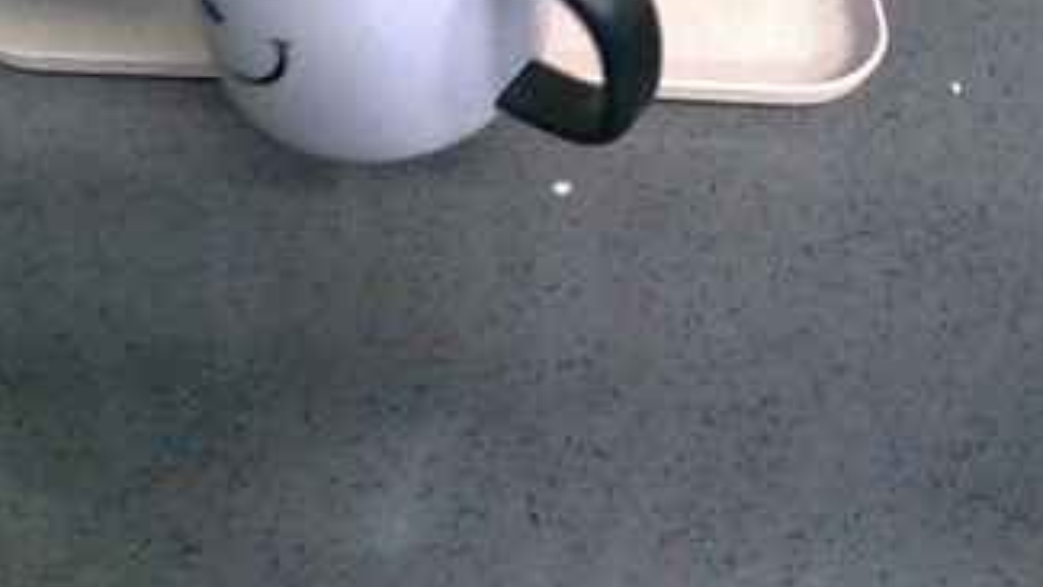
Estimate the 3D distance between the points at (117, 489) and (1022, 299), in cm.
26.2
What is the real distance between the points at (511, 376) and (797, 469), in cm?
7.9
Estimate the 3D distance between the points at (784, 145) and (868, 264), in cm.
5.0
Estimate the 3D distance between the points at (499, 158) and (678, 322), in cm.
7.8
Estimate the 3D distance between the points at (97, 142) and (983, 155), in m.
0.283
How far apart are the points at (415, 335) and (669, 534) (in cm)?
8.6
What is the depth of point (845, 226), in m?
0.383
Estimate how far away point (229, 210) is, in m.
0.383
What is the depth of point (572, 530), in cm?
31.7
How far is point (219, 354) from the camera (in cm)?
34.8
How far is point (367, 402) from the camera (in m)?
0.337
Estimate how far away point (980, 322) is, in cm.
36.2
